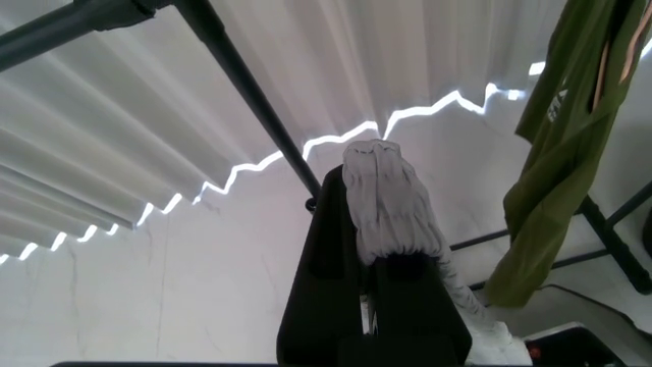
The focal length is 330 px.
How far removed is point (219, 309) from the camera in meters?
1.305

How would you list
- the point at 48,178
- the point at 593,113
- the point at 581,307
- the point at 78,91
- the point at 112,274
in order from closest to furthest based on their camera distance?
the point at 593,113
the point at 581,307
the point at 78,91
the point at 48,178
the point at 112,274

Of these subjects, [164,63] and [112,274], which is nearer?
[164,63]

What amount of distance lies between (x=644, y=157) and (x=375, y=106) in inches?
36.74

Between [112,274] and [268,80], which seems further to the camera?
[112,274]

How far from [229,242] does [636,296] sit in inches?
55.10

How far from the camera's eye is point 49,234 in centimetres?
167.2

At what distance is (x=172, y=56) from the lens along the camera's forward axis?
1.005 metres

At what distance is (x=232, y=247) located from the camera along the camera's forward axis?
1.417m

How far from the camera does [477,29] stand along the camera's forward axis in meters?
1.127

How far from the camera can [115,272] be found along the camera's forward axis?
1544mm

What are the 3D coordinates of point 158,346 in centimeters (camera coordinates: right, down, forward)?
(-65.9, 64.1, 130.9)

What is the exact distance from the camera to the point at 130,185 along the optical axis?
1.458 m

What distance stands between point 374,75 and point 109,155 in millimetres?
1060

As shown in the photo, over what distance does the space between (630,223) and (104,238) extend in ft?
7.103

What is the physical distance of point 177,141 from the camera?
51.82 inches

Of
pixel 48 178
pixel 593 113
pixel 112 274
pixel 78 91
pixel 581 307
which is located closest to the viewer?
pixel 593 113

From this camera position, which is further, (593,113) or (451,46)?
(451,46)

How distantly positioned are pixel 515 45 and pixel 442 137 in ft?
1.364

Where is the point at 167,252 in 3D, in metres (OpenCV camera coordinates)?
(-0.713, 0.305, 1.508)

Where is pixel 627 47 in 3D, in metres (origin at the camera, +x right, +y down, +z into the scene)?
(0.306, -0.140, 0.328)

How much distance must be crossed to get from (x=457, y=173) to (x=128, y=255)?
4.996ft

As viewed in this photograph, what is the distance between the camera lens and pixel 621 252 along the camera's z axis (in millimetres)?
969
